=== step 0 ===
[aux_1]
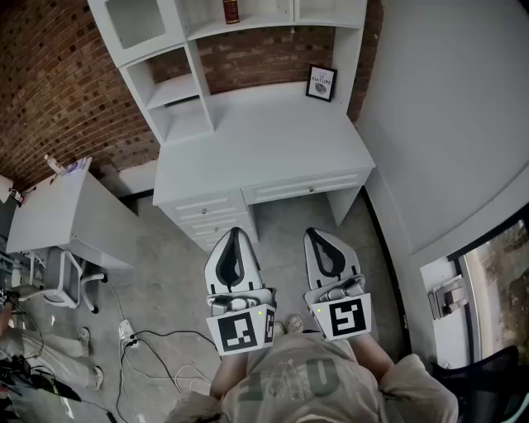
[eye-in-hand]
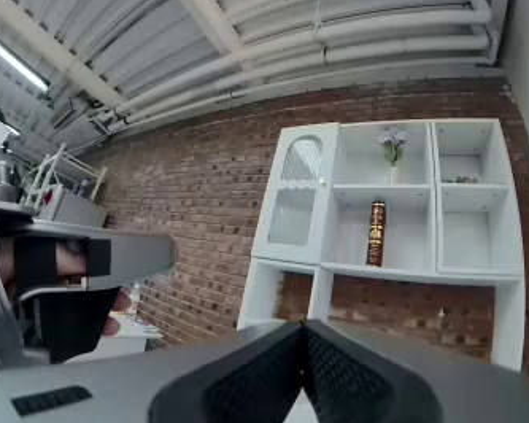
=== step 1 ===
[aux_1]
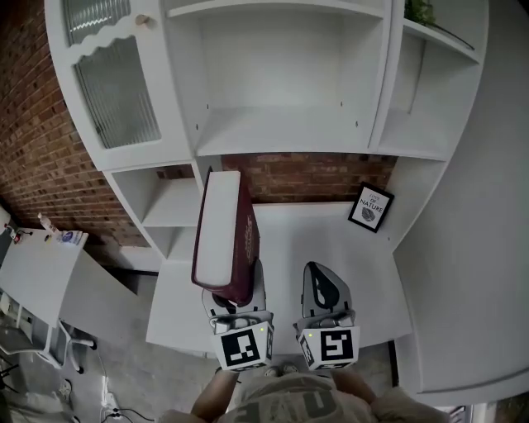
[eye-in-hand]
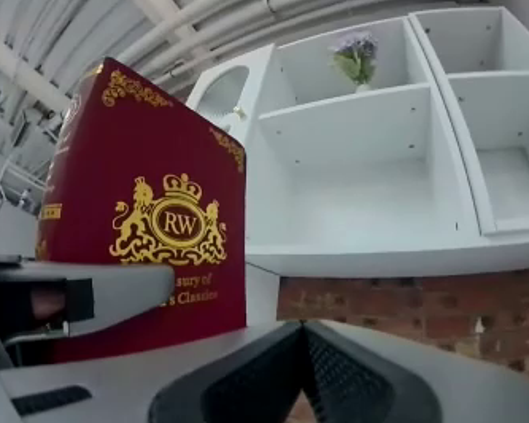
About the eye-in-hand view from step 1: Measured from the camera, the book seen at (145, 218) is 15.5 cm away.
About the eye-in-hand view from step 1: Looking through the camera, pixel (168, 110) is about 17.8 cm away.
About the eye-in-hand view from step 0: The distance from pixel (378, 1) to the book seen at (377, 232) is 152.0 cm.
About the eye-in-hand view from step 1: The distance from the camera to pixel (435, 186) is 44.2 cm.
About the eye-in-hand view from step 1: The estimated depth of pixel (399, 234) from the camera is 50.9 cm.
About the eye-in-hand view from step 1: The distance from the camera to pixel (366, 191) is 59.5 cm.
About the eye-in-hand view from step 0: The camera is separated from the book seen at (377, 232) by 84.4 cm.
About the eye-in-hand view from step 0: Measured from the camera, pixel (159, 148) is 245.0 cm away.
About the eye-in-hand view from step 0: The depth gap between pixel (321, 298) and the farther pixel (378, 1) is 25.8 cm.
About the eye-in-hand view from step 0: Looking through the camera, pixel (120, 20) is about 177.7 cm away.
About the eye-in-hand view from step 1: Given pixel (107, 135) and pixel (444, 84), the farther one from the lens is pixel (444, 84).
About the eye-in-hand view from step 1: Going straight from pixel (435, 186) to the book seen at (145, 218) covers 53.8 cm.
